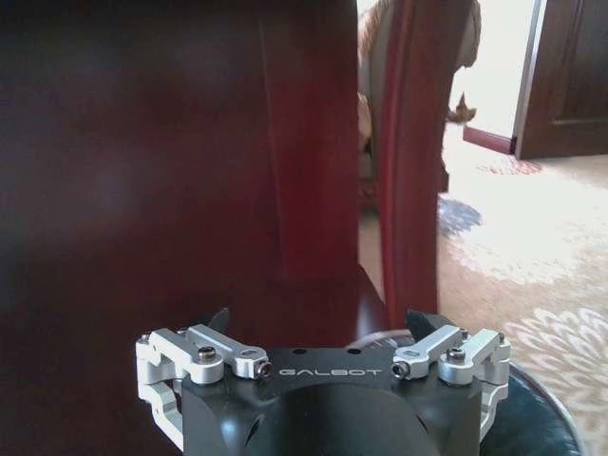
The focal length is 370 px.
Query: Is the spot at pixel <416, 287> nearer the camera than the spot at pixel <101, 322> is? Yes or no?
Result: Yes.
Query: Looking at this photo, what's the depth of the spot at pixel <127, 108>?
Result: 70.6 centimeters.
Query: Is the spot at pixel <108, 156> nearer to the camera than the spot at pixel <490, 137>, or the other way round?
Result: The spot at pixel <108, 156>.
